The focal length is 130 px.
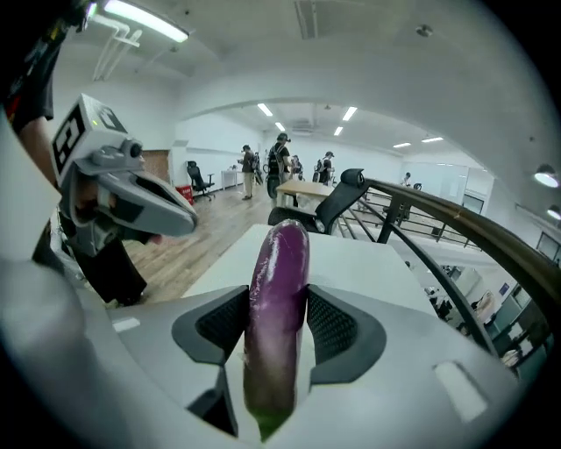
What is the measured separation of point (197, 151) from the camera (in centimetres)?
319.8

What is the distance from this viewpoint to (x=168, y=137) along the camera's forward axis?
7.055 feet

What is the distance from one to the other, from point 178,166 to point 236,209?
1.88m

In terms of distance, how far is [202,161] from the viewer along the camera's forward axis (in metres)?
3.51

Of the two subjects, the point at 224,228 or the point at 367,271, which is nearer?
the point at 367,271

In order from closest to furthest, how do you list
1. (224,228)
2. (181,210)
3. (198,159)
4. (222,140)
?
(181,210) < (224,228) < (198,159) < (222,140)

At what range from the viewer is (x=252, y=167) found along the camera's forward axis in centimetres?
362.4

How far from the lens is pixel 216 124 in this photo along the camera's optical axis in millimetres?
3425

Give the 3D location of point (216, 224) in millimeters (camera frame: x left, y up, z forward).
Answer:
(1106, -24, 2211)

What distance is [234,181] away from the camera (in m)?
5.44

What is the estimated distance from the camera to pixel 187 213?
0.365 feet

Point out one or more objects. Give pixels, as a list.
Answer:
- purple eggplant (278,307)

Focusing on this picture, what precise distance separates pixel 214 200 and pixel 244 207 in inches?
42.93

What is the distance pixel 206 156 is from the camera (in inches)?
140.43

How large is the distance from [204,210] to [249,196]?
154.9 cm

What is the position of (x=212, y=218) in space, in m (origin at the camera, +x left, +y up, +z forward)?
(1.308, 0.093, 2.423)

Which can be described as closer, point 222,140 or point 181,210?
point 181,210

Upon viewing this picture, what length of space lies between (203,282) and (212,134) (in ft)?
15.58
